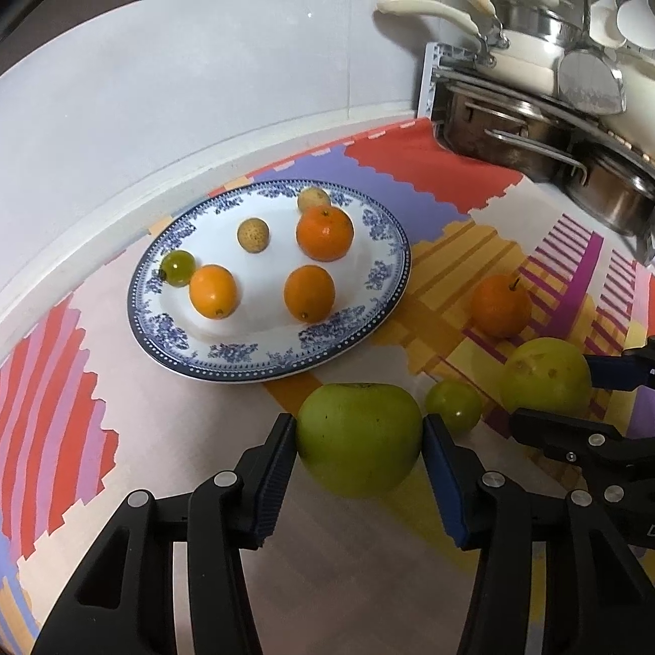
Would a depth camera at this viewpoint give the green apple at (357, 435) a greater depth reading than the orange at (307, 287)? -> No
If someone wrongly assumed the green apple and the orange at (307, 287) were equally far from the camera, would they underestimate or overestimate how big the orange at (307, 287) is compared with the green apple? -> Underestimate
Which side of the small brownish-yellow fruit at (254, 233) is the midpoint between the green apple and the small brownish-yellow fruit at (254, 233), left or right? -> Right
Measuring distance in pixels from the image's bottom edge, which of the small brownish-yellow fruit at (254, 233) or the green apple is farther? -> The small brownish-yellow fruit
